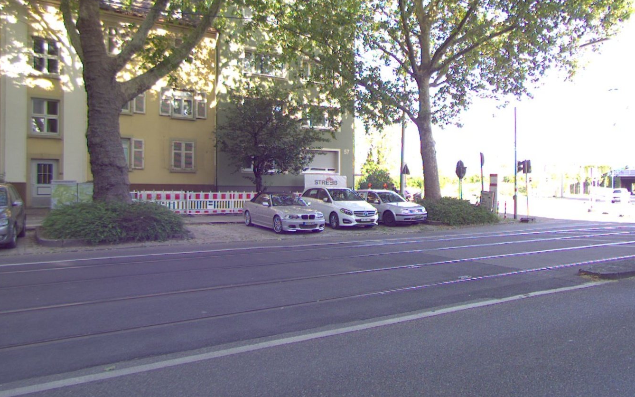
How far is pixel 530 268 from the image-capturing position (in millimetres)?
8081

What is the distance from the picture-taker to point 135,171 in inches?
1021

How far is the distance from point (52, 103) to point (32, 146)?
3.48 metres

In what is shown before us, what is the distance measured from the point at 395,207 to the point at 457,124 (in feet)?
29.6

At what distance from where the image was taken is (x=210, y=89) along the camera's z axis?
27976 millimetres

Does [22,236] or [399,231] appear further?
[399,231]

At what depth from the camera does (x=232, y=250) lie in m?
10.3

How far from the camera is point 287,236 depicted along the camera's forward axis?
14.0 meters

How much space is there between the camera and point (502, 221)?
2025 centimetres

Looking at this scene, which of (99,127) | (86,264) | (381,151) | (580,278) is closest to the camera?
(580,278)

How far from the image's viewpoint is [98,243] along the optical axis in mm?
12567

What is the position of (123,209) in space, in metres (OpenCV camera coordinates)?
(-5.53, 0.28, 13.51)

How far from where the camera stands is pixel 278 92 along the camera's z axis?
25063 mm

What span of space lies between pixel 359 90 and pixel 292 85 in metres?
8.11

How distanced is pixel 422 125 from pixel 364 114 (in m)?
3.18

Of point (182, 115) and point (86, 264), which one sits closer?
point (86, 264)

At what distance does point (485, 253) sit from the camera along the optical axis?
994cm

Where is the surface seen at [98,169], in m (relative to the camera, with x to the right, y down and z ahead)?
(-6.56, -0.84, 14.22)

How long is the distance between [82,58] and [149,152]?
12.6 meters

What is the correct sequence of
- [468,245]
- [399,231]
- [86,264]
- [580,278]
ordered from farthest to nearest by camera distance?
[399,231]
[468,245]
[86,264]
[580,278]

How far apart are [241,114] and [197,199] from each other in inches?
236

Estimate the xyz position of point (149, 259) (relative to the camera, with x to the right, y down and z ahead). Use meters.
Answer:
(-3.19, 1.11, 9.04)
